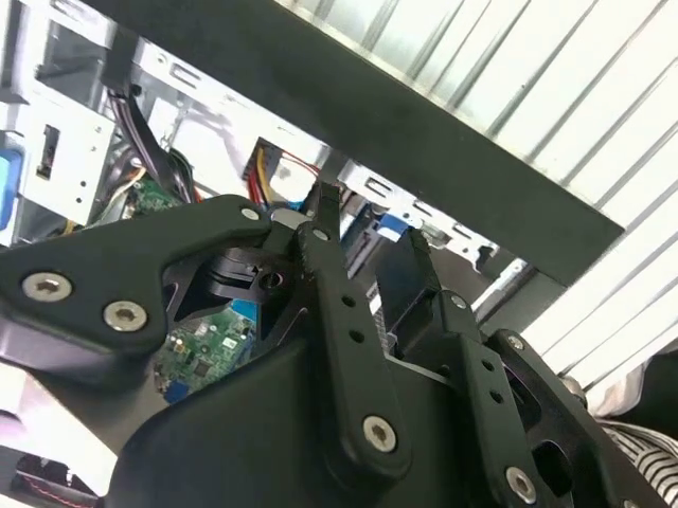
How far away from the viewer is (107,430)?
0.200ft

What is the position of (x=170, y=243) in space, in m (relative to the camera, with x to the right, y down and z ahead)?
(-0.034, -0.002, 0.085)

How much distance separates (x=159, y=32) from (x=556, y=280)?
0.659 feet

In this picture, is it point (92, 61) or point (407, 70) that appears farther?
point (407, 70)

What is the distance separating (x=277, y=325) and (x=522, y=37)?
30.6cm

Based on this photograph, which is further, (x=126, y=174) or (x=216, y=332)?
(x=216, y=332)

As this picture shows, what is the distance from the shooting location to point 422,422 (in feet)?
0.254

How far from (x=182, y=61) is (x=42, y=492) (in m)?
0.376

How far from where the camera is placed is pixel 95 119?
0.184 metres

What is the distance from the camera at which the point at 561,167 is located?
0.350 metres

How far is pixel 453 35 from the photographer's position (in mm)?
305

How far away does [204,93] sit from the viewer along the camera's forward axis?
17.0 centimetres

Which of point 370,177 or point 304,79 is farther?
point 370,177

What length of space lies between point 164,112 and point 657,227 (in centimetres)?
41.6

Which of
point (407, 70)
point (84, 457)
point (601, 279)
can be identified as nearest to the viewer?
point (84, 457)

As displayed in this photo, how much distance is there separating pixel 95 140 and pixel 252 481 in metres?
0.184

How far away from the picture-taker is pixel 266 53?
0.158 meters

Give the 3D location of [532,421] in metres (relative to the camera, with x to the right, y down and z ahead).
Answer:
(0.047, 0.041, 0.101)

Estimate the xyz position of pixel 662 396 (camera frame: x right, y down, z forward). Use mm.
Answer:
(542, 241, 691)

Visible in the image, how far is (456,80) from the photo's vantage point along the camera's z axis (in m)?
0.321

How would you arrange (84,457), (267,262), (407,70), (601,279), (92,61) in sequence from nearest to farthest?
(84,457) < (267,262) < (92,61) < (407,70) < (601,279)

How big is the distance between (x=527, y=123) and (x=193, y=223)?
0.318 m

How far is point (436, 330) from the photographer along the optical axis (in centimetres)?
11.4
